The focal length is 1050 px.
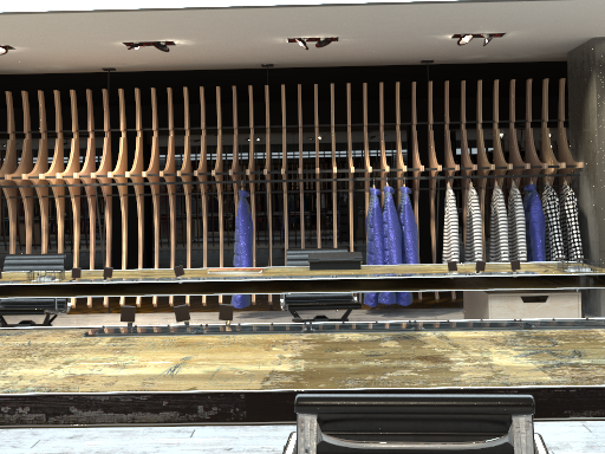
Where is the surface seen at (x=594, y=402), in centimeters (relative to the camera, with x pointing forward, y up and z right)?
(276, -45, 76)

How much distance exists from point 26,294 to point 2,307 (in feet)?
4.60

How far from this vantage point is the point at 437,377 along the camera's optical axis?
9.73 feet

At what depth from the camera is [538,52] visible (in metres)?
11.4

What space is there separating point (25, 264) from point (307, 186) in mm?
10840

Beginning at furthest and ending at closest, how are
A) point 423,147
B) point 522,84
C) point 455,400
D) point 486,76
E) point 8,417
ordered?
point 423,147, point 522,84, point 486,76, point 8,417, point 455,400

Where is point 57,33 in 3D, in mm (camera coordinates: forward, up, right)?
(9388, 1750, -2222)

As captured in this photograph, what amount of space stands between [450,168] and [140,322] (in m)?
3.62

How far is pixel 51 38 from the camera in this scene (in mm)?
9653

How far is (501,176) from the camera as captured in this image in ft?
36.3

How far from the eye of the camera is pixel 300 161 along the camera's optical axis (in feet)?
38.1

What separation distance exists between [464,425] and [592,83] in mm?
8907

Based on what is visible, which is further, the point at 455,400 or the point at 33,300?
the point at 33,300

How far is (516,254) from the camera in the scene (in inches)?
429

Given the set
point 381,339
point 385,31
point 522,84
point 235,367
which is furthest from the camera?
point 522,84

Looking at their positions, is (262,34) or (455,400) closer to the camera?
(455,400)

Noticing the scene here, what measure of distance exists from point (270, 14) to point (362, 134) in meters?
9.95

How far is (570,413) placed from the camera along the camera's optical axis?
9.05 feet

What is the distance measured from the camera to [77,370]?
10.5 feet

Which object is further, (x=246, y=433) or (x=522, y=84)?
(x=522, y=84)

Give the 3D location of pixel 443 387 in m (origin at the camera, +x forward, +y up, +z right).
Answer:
(2.82, -0.43, 0.38)

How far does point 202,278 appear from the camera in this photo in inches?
261

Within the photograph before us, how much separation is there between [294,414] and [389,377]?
0.34m
